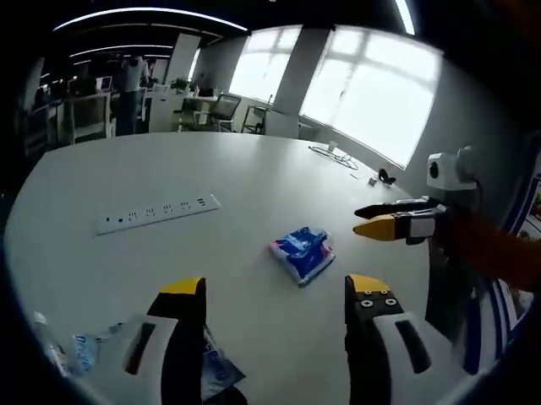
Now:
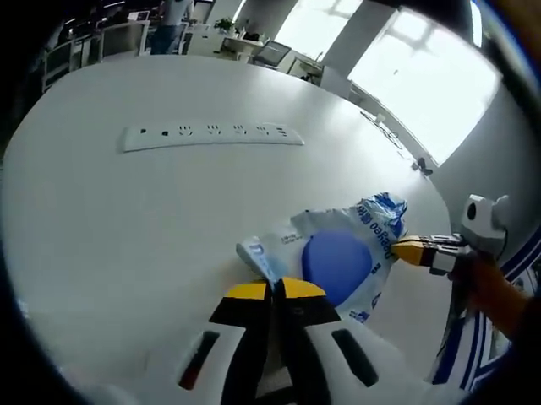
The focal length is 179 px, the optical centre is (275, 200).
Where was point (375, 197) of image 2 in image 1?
[293, 234]
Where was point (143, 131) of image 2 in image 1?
[107, 219]
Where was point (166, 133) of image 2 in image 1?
[121, 220]
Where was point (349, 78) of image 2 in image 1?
[301, 113]
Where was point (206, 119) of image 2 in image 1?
[146, 204]
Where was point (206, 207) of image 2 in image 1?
[144, 266]
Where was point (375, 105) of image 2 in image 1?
[329, 132]
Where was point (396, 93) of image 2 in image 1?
[347, 114]
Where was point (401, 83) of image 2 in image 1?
[349, 102]
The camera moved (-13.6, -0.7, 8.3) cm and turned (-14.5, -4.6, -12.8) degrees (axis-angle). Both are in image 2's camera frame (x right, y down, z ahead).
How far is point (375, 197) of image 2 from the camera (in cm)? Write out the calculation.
Match in image 1: (293, 234)
Lens distortion: too large to triangulate
Depth by eye ~ 31.2 cm
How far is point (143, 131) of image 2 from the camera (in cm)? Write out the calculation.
Match in image 1: (107, 219)
Lens distortion: too large to triangulate
Depth by eye ~ 17.4 cm
